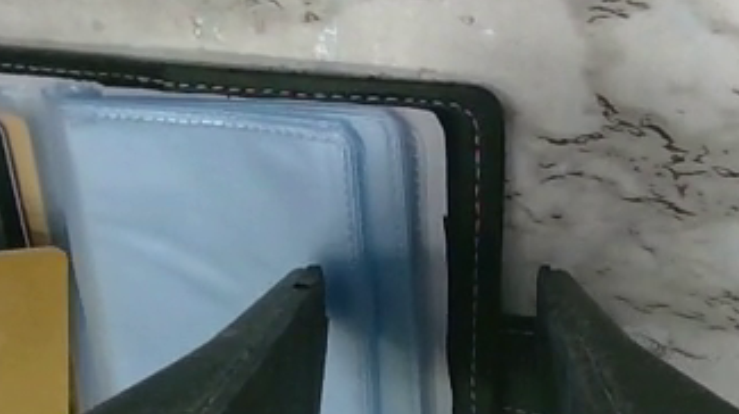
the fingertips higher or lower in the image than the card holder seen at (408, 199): Lower.
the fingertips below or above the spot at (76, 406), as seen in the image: Above.
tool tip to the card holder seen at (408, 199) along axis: 1 centimeter.
